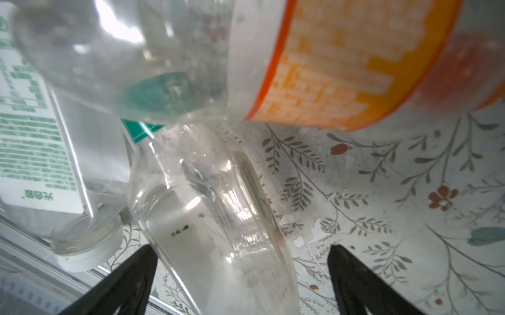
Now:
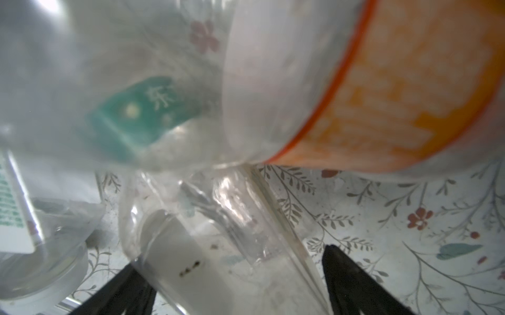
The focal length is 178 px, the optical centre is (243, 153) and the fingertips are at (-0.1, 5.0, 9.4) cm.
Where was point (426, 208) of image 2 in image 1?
[449, 186]
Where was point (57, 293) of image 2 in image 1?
[98, 256]
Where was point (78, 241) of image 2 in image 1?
[114, 214]
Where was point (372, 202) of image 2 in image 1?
[387, 180]
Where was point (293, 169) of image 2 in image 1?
[301, 147]
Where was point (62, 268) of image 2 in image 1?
[102, 235]
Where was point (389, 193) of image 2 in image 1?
[405, 170]
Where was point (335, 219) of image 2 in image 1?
[348, 198]
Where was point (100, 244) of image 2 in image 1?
[132, 221]
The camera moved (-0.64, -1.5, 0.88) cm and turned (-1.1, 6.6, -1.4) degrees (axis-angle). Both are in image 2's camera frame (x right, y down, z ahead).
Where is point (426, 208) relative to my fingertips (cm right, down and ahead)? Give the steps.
Match in image 1: (449, 186)
Lens distortion: small
Without the rotation = (449, 186) rotated by (1.1, -6.6, 1.4) degrees = (405, 183)
Shift in y = 183 - 208 = -25 px
Pixels from centre = 183 - 153 = 30 px
Depth = (focal length · move down - pixels from centre · move ahead) / shift = (178 · (-1.5) - 30 · 0.88) / (-25) = (-267 - 26.4) / (-25) = -293.4 / (-25) = 11.7 cm
Right of the camera ≈ 12.1 cm
Down from the camera ≈ 3.4 cm
From the fingertips = (right, down, depth) - fingertips = (12.1, 3.4, 11.7) - (-0.1, 5.0, 9.4) = (12.2, -1.6, 2.3) cm
Between the fingers? no
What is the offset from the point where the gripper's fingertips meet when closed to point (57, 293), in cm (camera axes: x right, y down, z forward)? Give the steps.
Match in image 1: (98, 256)
Lens distortion: small
Without the rotation = (98, 256) rotated by (1.1, -6.6, 1.4) degrees = (59, 258)
Shift in y = 258 - 293 = -35 px
Pixels from centre = 258 - 153 = 105 px
Depth = (focal length · move down - pixels from centre · move ahead) / shift = (178 · (-1.5) - 105 · 0.88) / (-35) = (-267 - 92.4) / (-35) = -359.4 / (-35) = 10.3 cm
Right of the camera ≈ -10.8 cm
Down from the camera ≈ 7.7 cm
From the fingertips = (right, down, depth) - fingertips = (-10.8, 7.7, 10.3) - (-0.1, 5.0, 9.4) = (-10.7, 2.7, 0.9) cm
Between the fingers? no
